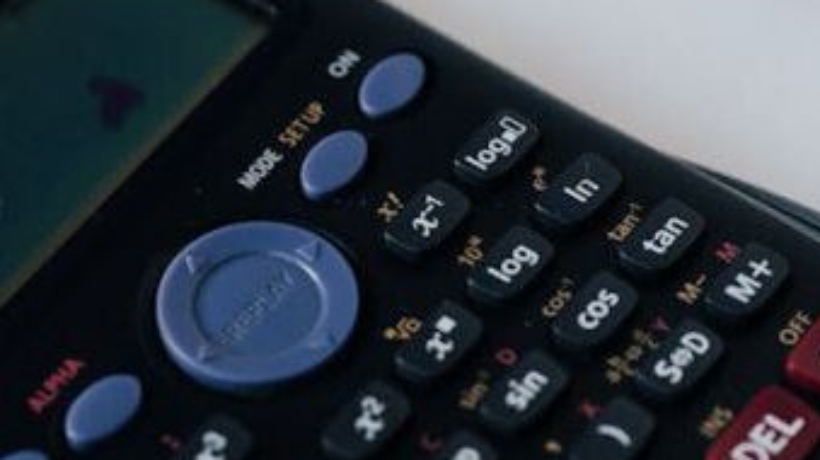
1. What's the z-distance of the round navigation button at [255, 306] from the camera?
0.359 m
2. What's the camera's distance to the spot at pixel [731, 272]?
0.354 m
3. What's the spatial distance between the spot at pixel [731, 272] and the round navigation button at [255, 306]?
0.045 m
